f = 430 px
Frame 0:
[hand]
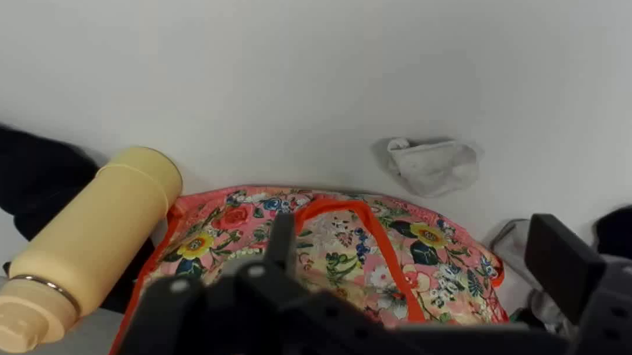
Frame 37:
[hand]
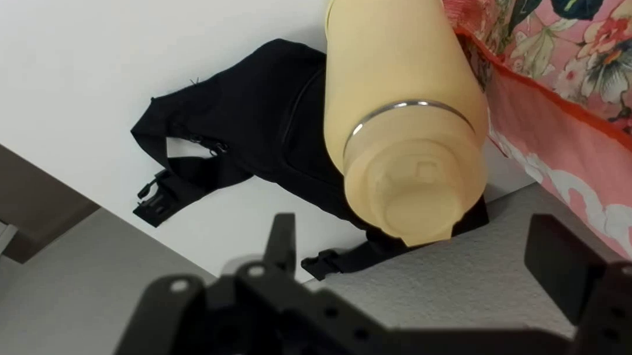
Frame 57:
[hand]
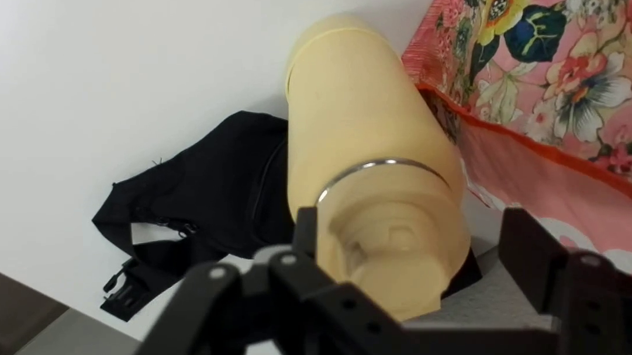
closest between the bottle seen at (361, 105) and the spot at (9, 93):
the bottle seen at (361, 105)
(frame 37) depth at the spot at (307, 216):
58 cm
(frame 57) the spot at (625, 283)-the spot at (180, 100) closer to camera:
the spot at (625, 283)
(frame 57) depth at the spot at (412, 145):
19 cm
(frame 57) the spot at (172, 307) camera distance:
10 cm
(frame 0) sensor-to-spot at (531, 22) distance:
38 cm
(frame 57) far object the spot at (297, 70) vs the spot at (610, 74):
the spot at (297, 70)
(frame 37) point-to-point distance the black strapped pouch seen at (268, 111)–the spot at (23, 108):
28 cm
